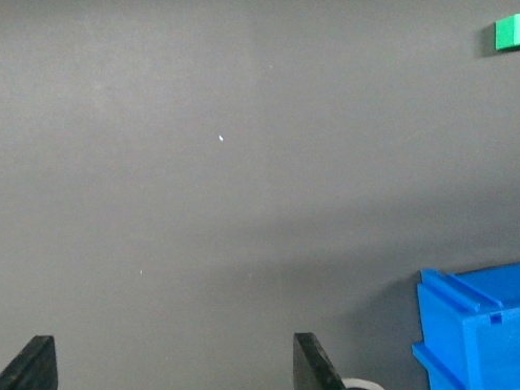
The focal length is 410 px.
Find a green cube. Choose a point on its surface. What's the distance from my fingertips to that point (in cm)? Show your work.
Where the fingertips would meet: pixel (176, 361), depth ≈ 16.4 cm
Green cube: pixel (515, 32), depth ≈ 49.8 cm
Ahead = object depth − fingertip depth = 49.8 − 16.4 = 33.4 cm
Right of the fingertips ≈ 39.7 cm
Down from the fingertips ≈ -27.8 cm
Total distance = √(ahead² + right² + down²) = √(33.4² + 39.7² + (-27.8)²) = 58.9 cm
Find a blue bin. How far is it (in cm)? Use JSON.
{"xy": [475, 352], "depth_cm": 46.1}
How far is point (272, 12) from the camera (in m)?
0.528
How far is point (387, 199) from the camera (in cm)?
57.3
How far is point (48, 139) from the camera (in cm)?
56.6
